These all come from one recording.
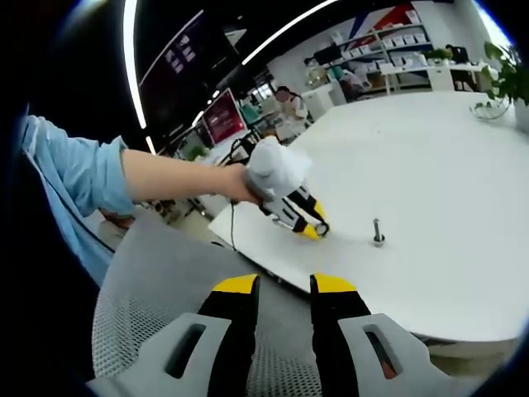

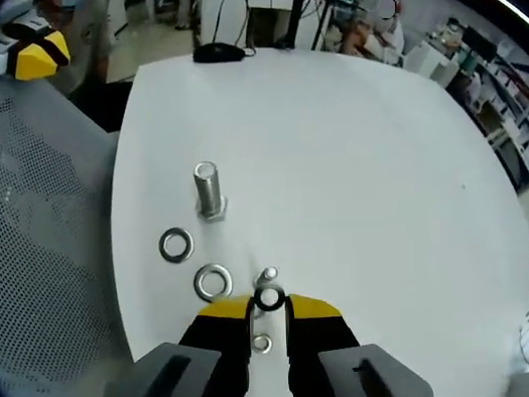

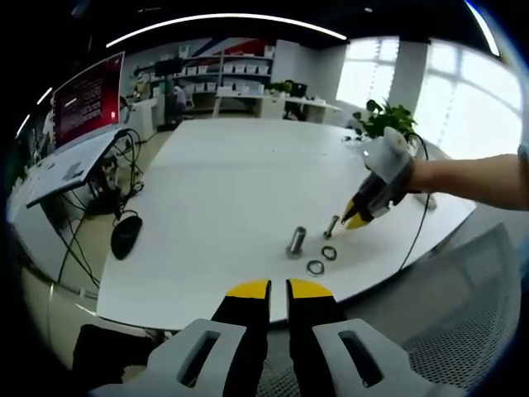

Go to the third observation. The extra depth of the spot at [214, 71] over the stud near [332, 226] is 3471 millimetres.
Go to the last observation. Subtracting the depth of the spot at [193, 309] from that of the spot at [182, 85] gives 3526 millimetres.
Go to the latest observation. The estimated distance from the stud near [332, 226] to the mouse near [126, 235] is 456 millimetres.
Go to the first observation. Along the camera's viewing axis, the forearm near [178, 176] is 240 millimetres out.
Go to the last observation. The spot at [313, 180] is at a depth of 559 millimetres.
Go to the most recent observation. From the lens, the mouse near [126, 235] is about 268 millimetres away.
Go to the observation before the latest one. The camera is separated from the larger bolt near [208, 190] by 172 millimetres.
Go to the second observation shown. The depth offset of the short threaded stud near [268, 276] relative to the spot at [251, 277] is -56 millimetres.
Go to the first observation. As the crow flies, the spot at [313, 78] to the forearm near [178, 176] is 4803 millimetres.
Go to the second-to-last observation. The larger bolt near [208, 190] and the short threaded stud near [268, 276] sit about 85 millimetres from each other.
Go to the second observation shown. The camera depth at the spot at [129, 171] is 233 millimetres.
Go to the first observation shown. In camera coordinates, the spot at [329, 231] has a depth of 339 millimetres.
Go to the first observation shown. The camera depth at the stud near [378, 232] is 237 millimetres.
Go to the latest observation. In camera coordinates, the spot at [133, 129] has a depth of 2337 millimetres.
